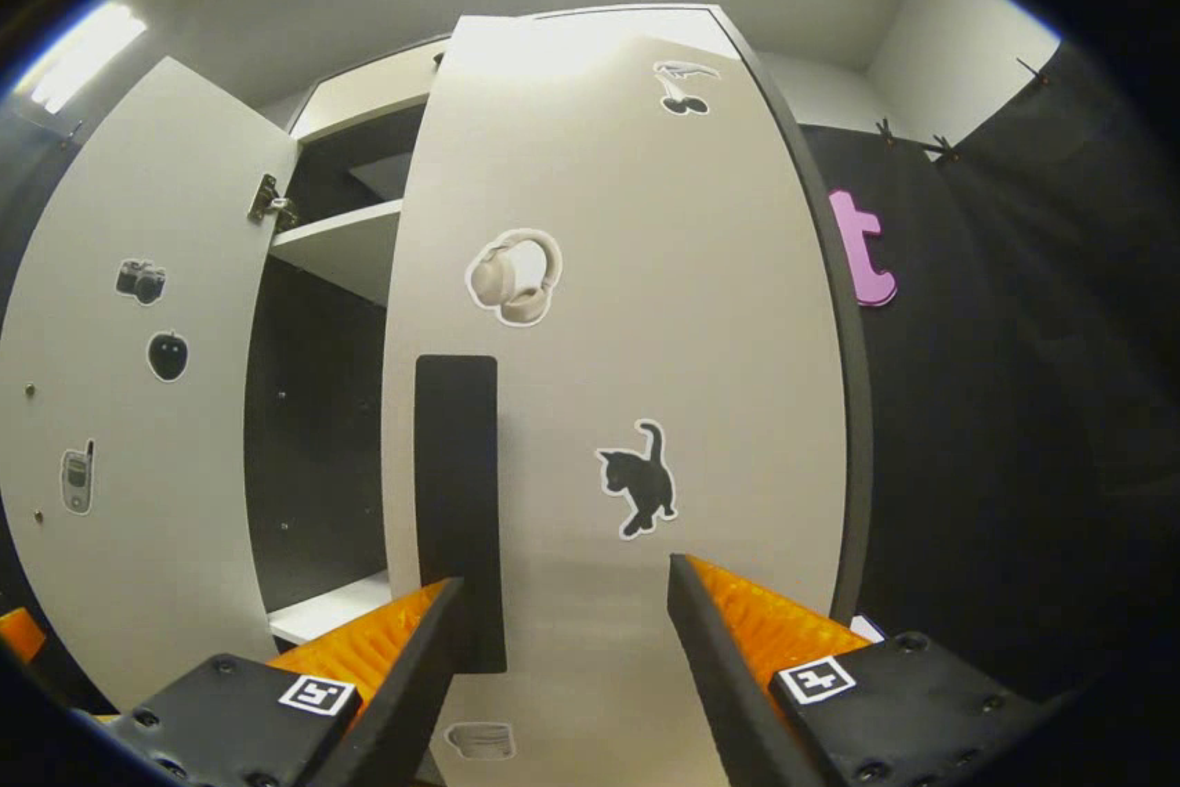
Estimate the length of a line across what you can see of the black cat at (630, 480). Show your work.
Physical size ≈ 3.7 cm
Edge pixels: (601, 487), (671, 472)
Apparent size = √((671 - 601)² + (487 - 472)²) = 72 px
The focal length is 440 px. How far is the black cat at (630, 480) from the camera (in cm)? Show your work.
Depth = focal length · physical size / apparent size = 440 · 3.7 / 72 = 22.6 cm
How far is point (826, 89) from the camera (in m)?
0.987
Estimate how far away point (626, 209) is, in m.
0.236
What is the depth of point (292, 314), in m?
0.434
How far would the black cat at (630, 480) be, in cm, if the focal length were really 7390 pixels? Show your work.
Depth = focal length · physical size / apparent size = 7390 · 3.7 / 72 = 379.8 cm
